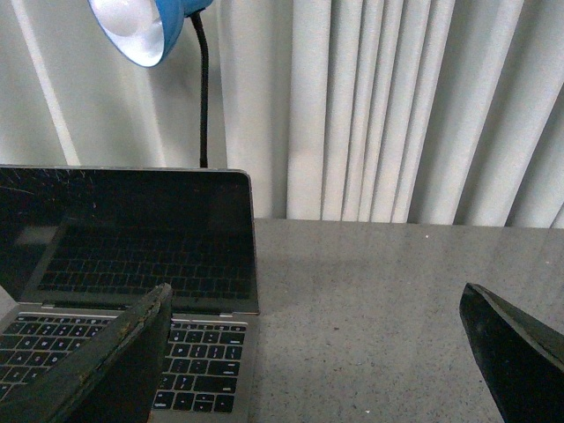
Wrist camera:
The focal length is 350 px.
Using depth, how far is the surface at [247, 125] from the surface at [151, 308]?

around 47.8 cm

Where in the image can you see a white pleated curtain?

[396, 106]

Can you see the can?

no

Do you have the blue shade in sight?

yes

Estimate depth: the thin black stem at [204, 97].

around 46.2 cm

